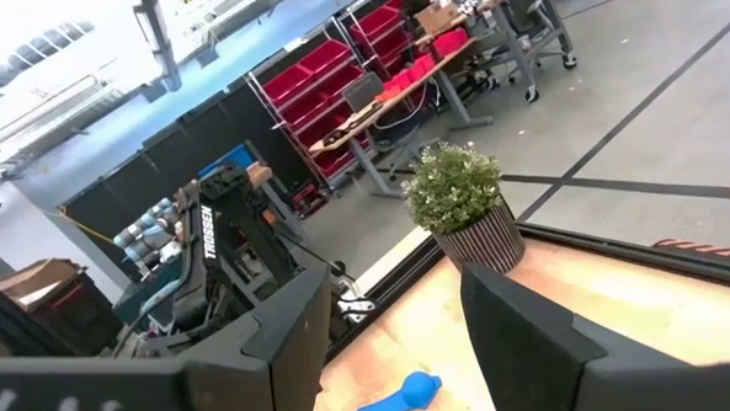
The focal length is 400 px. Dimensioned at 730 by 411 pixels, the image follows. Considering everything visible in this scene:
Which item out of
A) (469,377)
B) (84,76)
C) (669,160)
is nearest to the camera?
(469,377)

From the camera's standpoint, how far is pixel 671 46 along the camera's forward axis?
2.933 meters

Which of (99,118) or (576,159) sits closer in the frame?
(576,159)

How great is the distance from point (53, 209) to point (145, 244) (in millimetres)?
2499

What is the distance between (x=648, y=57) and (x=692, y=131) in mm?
1283

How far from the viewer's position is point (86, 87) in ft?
12.706

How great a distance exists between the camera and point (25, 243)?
13.133 ft

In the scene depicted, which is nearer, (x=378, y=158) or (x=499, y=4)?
(x=499, y=4)

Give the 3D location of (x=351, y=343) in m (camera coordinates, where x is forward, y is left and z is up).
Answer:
(0.768, 0.027, -0.269)

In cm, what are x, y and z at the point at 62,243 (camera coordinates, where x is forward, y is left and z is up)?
(412.0, 323.6, -40.0)

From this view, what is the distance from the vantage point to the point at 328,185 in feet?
15.011

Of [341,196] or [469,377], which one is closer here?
[469,377]

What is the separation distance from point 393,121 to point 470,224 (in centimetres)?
330.1

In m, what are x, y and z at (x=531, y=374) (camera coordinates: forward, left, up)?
(0.071, -0.030, -0.030)

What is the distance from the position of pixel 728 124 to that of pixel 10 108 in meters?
5.382

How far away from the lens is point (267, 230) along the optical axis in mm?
724

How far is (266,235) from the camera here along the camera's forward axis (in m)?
0.714

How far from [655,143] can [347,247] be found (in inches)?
84.94

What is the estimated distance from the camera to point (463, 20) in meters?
3.637

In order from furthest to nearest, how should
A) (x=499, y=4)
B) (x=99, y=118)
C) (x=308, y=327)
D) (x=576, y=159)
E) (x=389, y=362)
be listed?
(x=99, y=118) → (x=499, y=4) → (x=576, y=159) → (x=389, y=362) → (x=308, y=327)

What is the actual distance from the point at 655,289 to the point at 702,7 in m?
3.858

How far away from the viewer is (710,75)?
7.726ft

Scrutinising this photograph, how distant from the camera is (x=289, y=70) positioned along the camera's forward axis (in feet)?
14.616
